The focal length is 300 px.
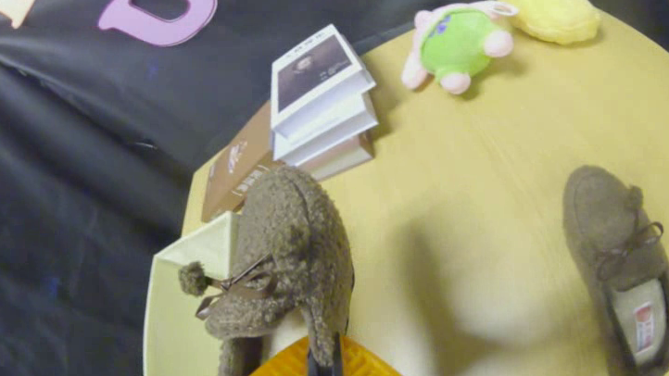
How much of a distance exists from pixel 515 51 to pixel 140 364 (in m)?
1.15

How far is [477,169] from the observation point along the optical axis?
1.128 feet

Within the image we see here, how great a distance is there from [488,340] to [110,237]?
92.4 centimetres

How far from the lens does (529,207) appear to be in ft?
0.93

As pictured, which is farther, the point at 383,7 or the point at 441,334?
the point at 383,7

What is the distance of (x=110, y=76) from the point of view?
68.7 cm

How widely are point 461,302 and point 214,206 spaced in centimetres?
49.1

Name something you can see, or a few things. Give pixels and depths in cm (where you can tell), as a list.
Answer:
- bench [489,183]: 32.7 cm
- pale box [173,341]: 31.2 cm
- fuzzy brown shoe [284,267]

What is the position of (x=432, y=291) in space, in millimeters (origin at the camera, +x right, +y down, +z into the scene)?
(108, 127, 303)

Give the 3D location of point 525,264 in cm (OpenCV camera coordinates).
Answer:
(19.7, 8.3, 25.8)

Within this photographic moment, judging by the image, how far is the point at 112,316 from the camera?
58.5 centimetres

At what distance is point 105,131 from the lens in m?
0.78

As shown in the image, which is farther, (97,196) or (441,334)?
(97,196)

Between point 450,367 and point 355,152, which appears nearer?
point 450,367

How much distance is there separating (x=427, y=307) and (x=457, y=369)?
0.09 metres

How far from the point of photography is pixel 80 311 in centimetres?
52.1

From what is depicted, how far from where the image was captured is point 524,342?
0.21 m

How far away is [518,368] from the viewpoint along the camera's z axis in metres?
0.20
